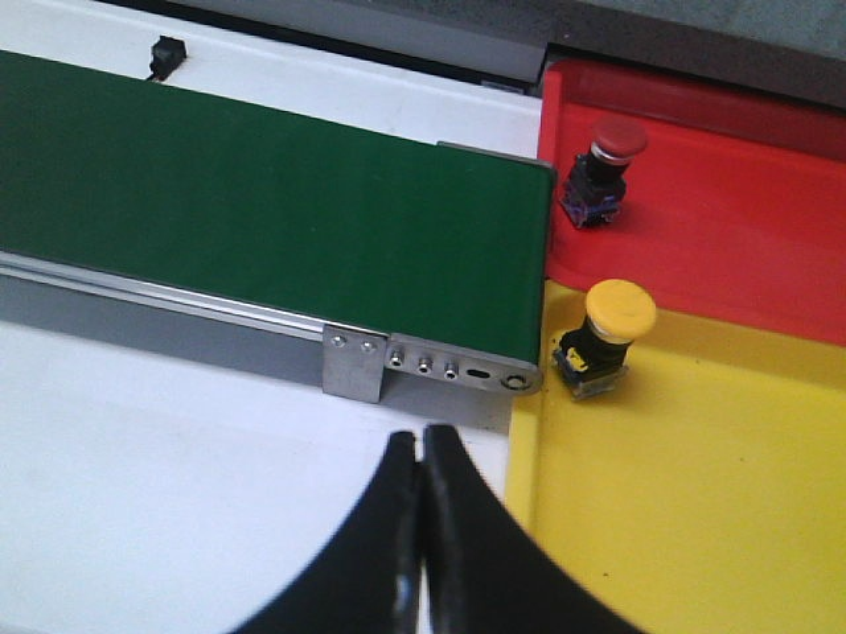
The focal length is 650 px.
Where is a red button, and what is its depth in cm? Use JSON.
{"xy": [608, 155], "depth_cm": 43.1}
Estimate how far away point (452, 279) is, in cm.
35.3
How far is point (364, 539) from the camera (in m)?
0.078
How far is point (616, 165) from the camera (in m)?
0.438
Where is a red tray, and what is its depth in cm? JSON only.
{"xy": [740, 211], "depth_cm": 51.1}
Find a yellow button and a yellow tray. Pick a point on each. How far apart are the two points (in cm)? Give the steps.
Yellow button: pixel (611, 329), depth: about 33.9 cm
Yellow tray: pixel (701, 528), depth: about 35.5 cm
Offset across the image: about 12.1 cm
Depth offset = 35.5 - 33.9 = 1.6 cm
Total distance = sqrt(offset across the image^2 + depth offset^2) = sqrt(12.1^2 + 1.6^2) = 12.2 cm
